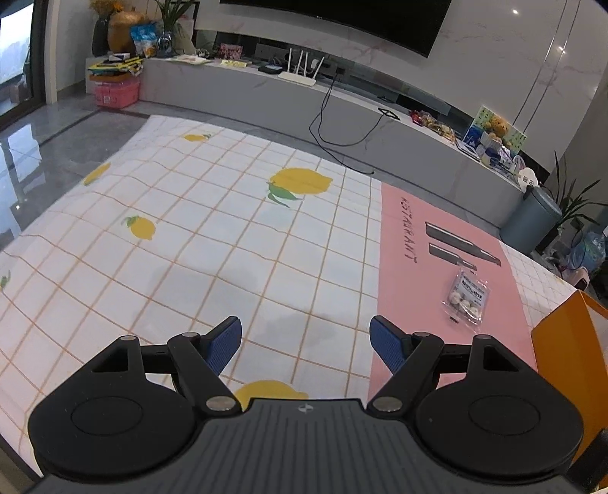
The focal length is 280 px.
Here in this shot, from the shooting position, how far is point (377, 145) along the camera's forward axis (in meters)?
1.343

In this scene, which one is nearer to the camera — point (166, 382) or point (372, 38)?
point (166, 382)

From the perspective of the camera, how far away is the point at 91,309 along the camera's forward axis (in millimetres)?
197

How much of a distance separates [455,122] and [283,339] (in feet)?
5.600

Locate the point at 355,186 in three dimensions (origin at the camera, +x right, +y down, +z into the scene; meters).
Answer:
(0.080, -0.108, 0.442)

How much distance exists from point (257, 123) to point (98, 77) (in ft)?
3.616

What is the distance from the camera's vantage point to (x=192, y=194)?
33.3 cm

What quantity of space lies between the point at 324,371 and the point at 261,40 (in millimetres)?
1725

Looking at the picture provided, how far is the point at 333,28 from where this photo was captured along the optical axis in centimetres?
116.0

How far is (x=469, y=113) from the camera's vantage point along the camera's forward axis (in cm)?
129.7

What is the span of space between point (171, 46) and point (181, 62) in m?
0.260

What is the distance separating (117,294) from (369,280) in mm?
264

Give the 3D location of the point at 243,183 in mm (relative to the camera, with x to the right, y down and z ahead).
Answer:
(-85, -96, 373)

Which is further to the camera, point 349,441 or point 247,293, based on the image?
point 247,293

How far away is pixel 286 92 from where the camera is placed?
1.250 meters

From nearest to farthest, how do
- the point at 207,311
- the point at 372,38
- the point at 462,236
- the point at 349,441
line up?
the point at 349,441, the point at 207,311, the point at 462,236, the point at 372,38

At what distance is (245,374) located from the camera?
8.22 inches

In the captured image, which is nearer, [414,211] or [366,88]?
[414,211]

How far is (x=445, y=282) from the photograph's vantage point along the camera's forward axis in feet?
1.151

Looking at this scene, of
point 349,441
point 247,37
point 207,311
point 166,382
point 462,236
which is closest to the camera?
point 349,441

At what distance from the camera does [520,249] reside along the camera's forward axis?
1.297 metres

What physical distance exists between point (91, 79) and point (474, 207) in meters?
2.500

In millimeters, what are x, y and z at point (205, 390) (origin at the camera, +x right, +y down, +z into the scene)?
(-26, 35, 64)
